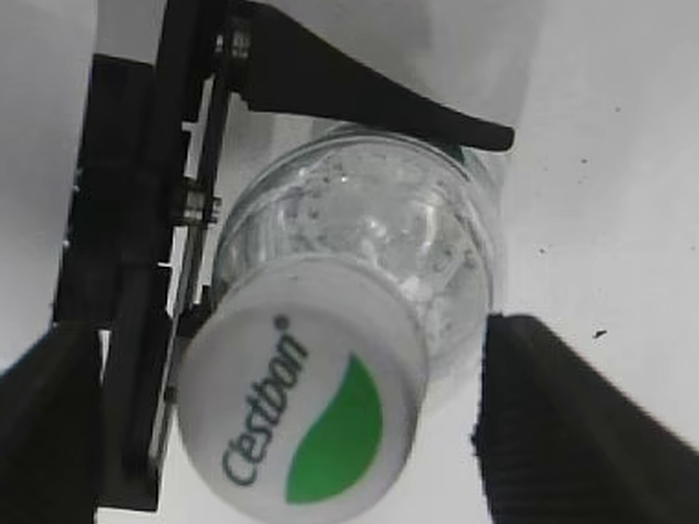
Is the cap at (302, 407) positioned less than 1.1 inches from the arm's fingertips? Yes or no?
Yes
